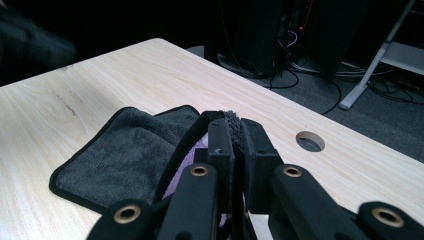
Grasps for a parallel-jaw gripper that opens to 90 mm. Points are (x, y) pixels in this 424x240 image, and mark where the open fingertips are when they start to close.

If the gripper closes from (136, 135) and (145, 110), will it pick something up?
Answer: Yes

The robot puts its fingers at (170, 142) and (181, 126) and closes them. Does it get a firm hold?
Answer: No

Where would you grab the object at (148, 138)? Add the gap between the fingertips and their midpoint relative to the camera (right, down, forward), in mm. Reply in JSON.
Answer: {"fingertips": [[135, 137], [148, 110]], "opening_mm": 70, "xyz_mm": [-124, 6, 389]}

